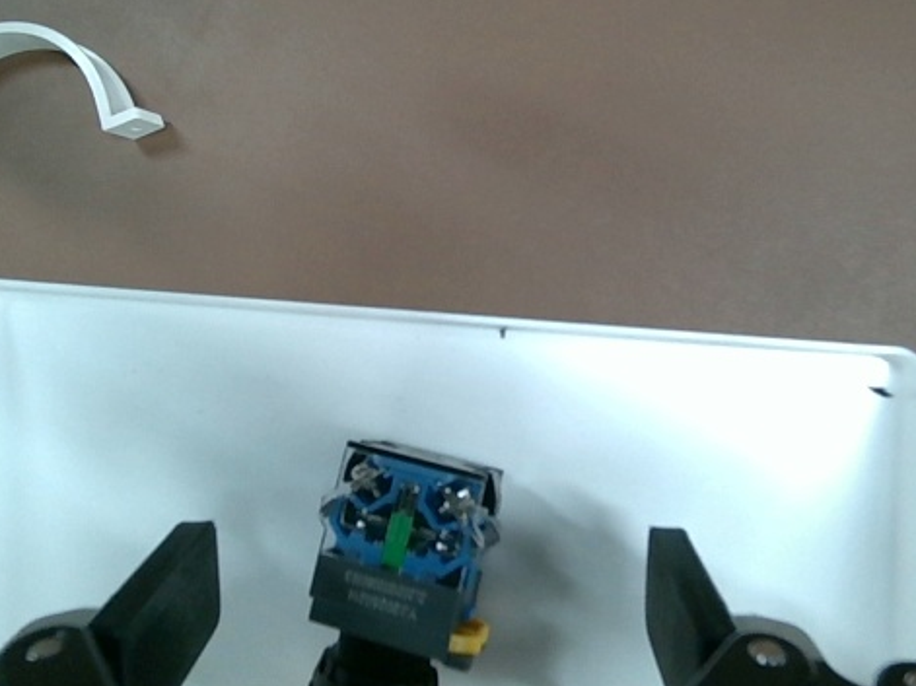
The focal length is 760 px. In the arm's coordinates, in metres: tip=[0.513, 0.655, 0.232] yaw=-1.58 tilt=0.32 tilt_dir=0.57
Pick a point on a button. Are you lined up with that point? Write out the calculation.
Button: at (399, 572)
Spot straight below the gripper: (457, 529)
Gap right in the image ≈ -0.013 m
Gap up in the image ≈ -0.009 m
Image right, in the arm's axes = (cos(yaw), sin(yaw)) = (cos(-1.58), sin(-1.58)) = (-0.009, -1.000)
Image up, in the arm's axes = (-sin(yaw), cos(yaw)) = (1.000, -0.009)
Move = gap right × image right + gap up × image up = -0.013 × (-0.009, -1.000) + (-0.009) × (1.000, -0.009) = (-0.009, 0.013) m
New position = tip + move = (0.513, 0.655) + (-0.009, 0.013) = (0.504, 0.668) m
Length of the move = √((-0.009)² + 0.013²) = 0.016 m
Lined up (within 0.02 m)? 0.016 < 0.02, so yes
